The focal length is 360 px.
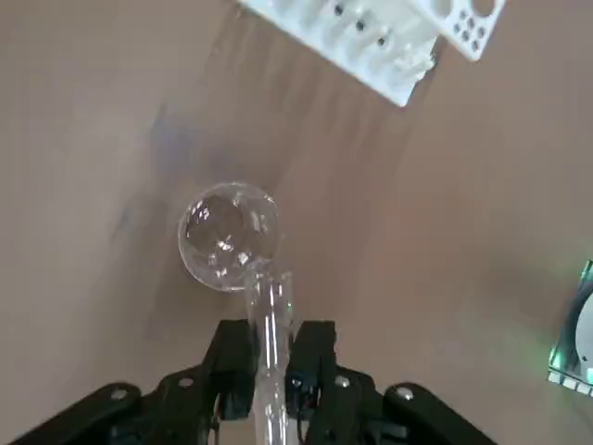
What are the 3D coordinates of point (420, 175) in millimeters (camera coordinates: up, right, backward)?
(60, 142, -420)

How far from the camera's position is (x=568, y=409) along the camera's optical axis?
567mm

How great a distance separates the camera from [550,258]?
51.7cm

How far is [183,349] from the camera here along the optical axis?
344mm

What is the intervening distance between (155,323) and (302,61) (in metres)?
0.290

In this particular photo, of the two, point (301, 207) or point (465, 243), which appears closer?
point (301, 207)

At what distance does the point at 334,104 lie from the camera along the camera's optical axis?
374 mm

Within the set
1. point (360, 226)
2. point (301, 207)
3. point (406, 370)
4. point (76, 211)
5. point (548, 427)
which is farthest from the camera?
point (548, 427)

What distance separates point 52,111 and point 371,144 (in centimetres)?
29.8

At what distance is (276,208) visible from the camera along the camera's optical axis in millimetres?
363

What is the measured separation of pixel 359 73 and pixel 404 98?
6.2cm

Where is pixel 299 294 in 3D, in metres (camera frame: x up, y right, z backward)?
(-0.072, 0.000, -0.381)

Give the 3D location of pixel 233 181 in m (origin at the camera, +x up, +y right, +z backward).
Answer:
(0.043, -0.064, -0.344)

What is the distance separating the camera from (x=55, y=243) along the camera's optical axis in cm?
29.7

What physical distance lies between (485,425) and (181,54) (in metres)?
0.599

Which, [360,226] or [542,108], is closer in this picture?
[360,226]

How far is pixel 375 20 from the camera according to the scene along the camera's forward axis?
1.212ft

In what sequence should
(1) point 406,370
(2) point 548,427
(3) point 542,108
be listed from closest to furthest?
(1) point 406,370 → (3) point 542,108 → (2) point 548,427

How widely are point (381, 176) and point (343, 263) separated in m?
0.106

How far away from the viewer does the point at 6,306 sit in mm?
290

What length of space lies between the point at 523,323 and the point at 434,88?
0.355 m

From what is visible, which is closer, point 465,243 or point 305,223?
point 305,223

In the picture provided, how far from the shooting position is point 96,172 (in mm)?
303
